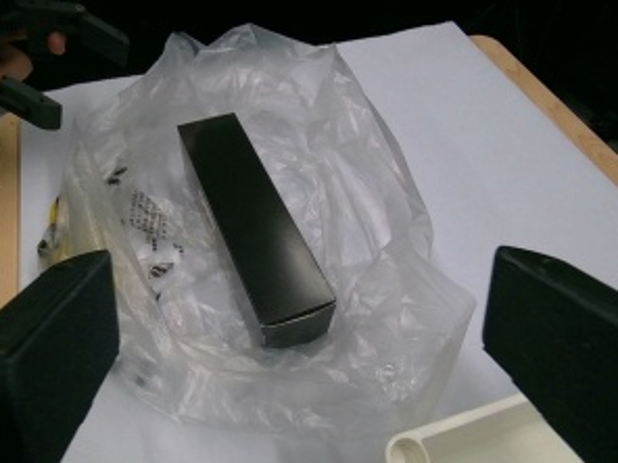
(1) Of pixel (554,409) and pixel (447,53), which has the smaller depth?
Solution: pixel (554,409)
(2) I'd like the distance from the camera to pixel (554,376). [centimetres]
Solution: approximately 8.2cm
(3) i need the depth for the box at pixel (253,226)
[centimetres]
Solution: approximately 29.3cm
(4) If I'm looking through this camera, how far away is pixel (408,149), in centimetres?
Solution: approximately 44.3cm
